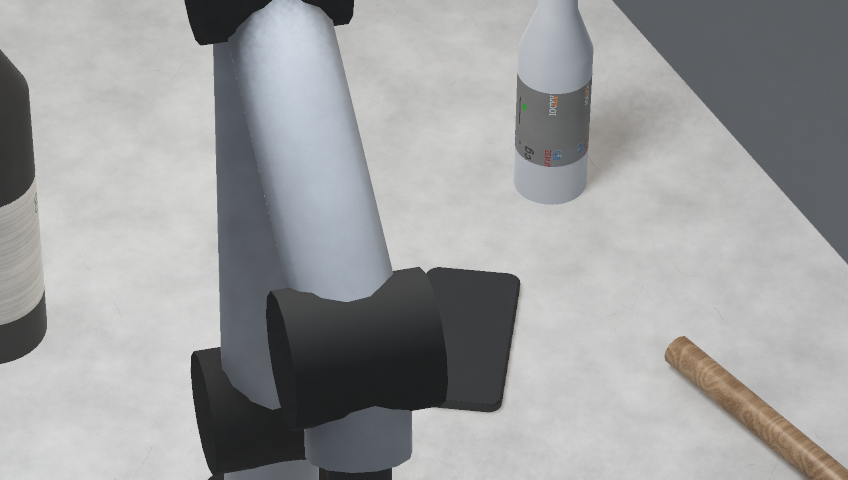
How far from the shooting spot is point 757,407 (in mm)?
2653

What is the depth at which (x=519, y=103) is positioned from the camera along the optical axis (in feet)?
9.266

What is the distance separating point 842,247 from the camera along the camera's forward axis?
410.1cm

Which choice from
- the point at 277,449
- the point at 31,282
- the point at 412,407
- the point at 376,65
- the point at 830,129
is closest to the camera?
the point at 412,407

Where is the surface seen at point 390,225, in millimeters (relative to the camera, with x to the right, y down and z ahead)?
(-27, -12, 2847)

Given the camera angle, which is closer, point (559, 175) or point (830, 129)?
point (559, 175)

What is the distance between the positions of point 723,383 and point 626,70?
16.58 inches

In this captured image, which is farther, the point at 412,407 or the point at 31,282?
the point at 31,282

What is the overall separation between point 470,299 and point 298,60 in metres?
0.619

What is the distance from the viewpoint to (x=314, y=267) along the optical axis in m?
2.172

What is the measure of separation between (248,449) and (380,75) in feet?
2.050

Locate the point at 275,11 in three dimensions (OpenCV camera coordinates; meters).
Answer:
(-0.092, -0.142, 2.181)

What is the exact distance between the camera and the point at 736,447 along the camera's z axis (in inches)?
104.58

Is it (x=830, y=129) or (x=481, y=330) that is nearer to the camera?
(x=481, y=330)

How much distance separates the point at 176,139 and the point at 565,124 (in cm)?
33.8

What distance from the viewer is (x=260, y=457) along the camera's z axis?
245.9 centimetres

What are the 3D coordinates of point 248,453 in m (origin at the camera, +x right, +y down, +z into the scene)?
(-0.122, 0.149, 2.451)

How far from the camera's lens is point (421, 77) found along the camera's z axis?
299.5cm

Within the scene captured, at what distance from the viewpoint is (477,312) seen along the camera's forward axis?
2.756 meters

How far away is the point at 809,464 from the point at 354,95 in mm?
577

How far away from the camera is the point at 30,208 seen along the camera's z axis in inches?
104.27

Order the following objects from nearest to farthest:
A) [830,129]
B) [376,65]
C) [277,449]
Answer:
[277,449] → [376,65] → [830,129]

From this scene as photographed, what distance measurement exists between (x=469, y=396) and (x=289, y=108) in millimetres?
557
